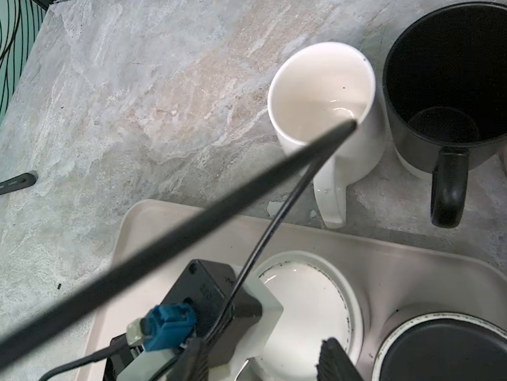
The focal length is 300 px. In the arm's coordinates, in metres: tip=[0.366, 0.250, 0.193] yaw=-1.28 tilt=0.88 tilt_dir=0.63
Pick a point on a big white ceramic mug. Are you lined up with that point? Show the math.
Big white ceramic mug: at (322, 87)
Where the gripper would land if lowered straight down: (321, 327)
Error right in the picture ≈ 0.009 m
Error up in the picture ≈ 0.175 m
Picture right, in the arm's axes = (cos(yaw), sin(yaw)) = (cos(-1.28), sin(-1.28)) = (0.287, -0.958)
Picture up, in the arm's axes = (-sin(yaw), cos(yaw)) = (0.958, 0.287)
Move = error right × picture right + error up × picture up = 0.009 × (0.287, -0.958) + 0.175 × (0.958, 0.287) = (0.170, 0.042) m
New position = tip + move = (0.366, 0.250) + (0.170, 0.042) = (0.536, 0.292) m
Distance to move = √(0.170² + 0.042²) = 0.175 m
Lined up (within 0.02 m)? 0.175 ≥ 0.02, so no
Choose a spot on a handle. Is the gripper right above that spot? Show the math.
Handle: at (453, 158)
Where the gripper would land if lowered straight down: (321, 327)
Error right in the picture ≈ 0.084 m
Error up in the picture ≈ 0.086 m
Picture right, in the arm's axes = (cos(yaw), sin(yaw)) = (cos(-1.28), sin(-1.28)) = (0.287, -0.958)
Picture up, in the arm's axes = (-sin(yaw), cos(yaw)) = (0.958, 0.287)
Move = error right × picture right + error up × picture up = 0.084 × (0.287, -0.958) + 0.086 × (0.958, 0.287) = (0.106, -0.056) m
New position = tip + move = (0.366, 0.250) + (0.106, -0.056) = (0.472, 0.194) m
Distance to move = √(0.106² + (-0.056)²) = 0.120 m
Lined up (within 0.02 m)? 0.120 ≥ 0.02, so no
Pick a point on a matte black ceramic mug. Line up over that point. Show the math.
Matte black ceramic mug: at (474, 67)
Where the gripper would land if lowered straight down: (321, 327)
Error right in the picture ≈ 0.118 m
Error up in the picture ≈ 0.161 m
Picture right, in the arm's axes = (cos(yaw), sin(yaw)) = (cos(-1.28), sin(-1.28)) = (0.287, -0.958)
Picture up, in the arm's axes = (-sin(yaw), cos(yaw)) = (0.958, 0.287)
Move = error right × picture right + error up × picture up = 0.118 × (0.287, -0.958) + 0.161 × (0.958, 0.287) = (0.188, -0.067) m
New position = tip + move = (0.366, 0.250) + (0.188, -0.067) = (0.554, 0.183) m
Distance to move = √(0.188² + (-0.067)²) = 0.200 m
Lined up to begin with (within 0.02 m)? 0.200 ≥ 0.02, so no
